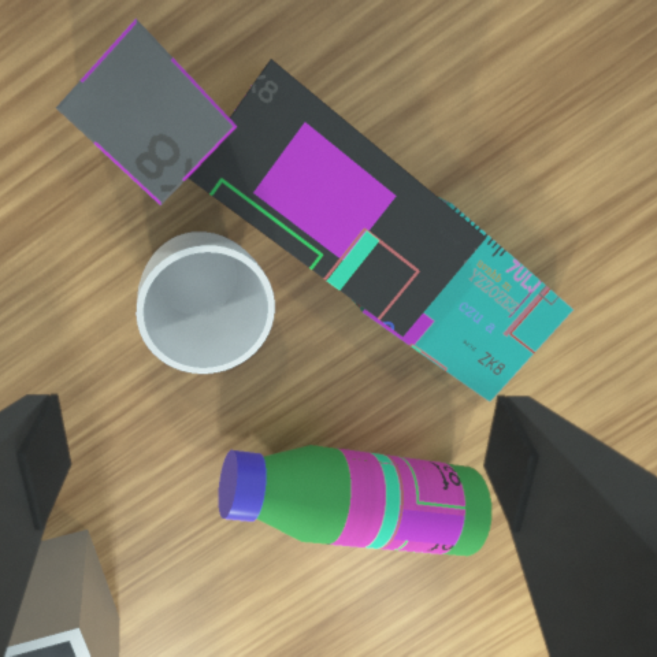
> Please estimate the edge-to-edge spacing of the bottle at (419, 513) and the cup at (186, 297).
2 in
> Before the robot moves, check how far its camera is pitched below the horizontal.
61 degrees
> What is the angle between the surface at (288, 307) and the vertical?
90 degrees
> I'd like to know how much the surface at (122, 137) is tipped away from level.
0 degrees
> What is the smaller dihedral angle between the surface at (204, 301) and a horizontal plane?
0 degrees
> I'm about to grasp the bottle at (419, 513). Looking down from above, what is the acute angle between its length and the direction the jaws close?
17 degrees
